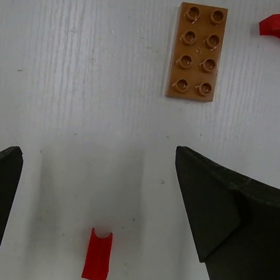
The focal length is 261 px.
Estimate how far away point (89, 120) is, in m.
0.19
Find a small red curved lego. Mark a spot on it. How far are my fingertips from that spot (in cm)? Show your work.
Where the fingertips would meet: at (96, 152), depth: about 14.9 cm
Small red curved lego: at (97, 262), depth: about 16.9 cm
Ahead = object depth - fingertip depth = 16.9 - 14.9 = 2.0 cm
Right of the fingertips: about 0.0 cm
Down from the fingertips: about 7.4 cm
Straight-line distance = sqrt(ahead^2 + right^2 + down^2) = sqrt(2.0^2 + 0.0^2 + 7.4^2) = 7.7 cm
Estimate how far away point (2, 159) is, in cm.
12.6
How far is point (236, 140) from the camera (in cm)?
18.7
